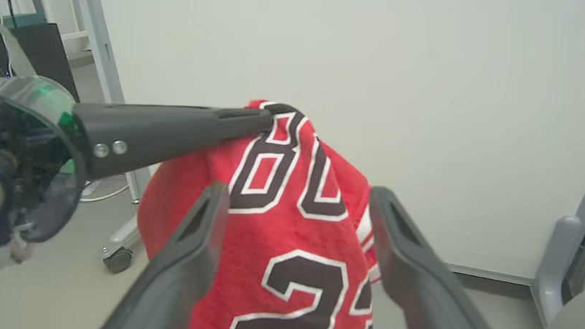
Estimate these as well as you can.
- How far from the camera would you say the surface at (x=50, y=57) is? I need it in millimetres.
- Approximately 1807mm.
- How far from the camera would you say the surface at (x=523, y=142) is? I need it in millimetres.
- Approximately 584mm.
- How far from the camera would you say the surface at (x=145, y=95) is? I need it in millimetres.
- Approximately 812mm.
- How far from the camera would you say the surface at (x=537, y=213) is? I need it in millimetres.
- Approximately 631mm.
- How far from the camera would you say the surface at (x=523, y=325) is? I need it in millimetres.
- Approximately 684mm.
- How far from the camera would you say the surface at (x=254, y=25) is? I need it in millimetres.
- Approximately 654mm.
